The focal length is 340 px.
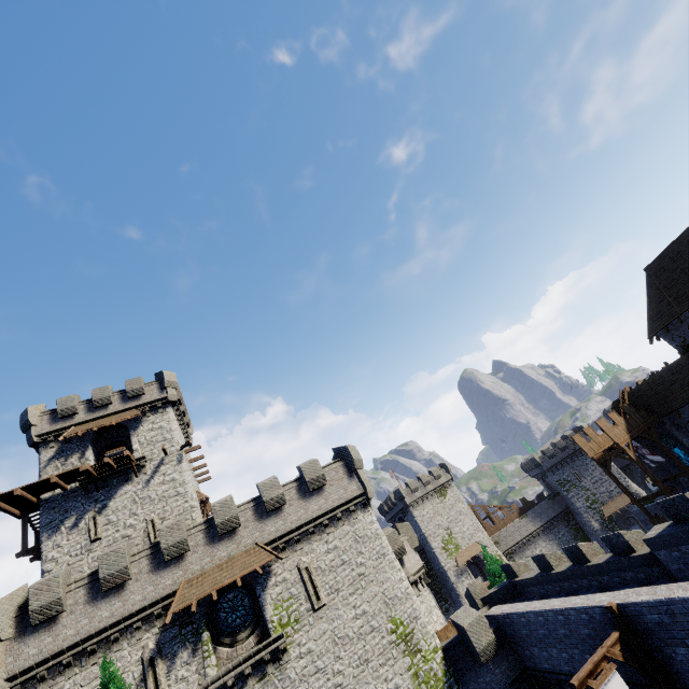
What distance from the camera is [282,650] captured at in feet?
59.7

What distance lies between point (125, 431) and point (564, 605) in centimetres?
3314

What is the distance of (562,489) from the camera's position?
193ft

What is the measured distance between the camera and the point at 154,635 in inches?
706

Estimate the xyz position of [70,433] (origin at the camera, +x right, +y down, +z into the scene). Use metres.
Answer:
(-22.08, 7.16, 27.77)

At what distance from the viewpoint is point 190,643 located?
59.1 feet

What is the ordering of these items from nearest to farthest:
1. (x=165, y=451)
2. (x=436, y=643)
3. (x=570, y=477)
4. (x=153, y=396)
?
(x=436, y=643), (x=165, y=451), (x=153, y=396), (x=570, y=477)

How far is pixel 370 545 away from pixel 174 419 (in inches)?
797

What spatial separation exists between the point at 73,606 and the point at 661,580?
2818 centimetres

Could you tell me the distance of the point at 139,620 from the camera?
1816 centimetres

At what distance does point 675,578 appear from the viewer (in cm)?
1445

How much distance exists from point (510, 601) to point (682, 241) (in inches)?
1357

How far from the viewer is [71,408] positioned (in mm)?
28969

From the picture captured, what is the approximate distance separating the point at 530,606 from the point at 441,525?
40.8 metres

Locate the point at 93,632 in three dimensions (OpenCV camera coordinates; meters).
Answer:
(-12.61, 14.45, 17.28)

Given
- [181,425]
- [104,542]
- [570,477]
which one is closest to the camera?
[104,542]

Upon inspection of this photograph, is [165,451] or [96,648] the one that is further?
[165,451]

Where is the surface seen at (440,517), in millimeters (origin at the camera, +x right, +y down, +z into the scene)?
(15628, 28025, 55875)

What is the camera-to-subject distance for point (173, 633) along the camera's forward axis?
18109mm

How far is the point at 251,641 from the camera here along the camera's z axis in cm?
1870

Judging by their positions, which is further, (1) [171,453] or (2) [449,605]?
(2) [449,605]

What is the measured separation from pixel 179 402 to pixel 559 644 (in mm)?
33427

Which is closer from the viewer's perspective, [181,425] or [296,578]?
[296,578]
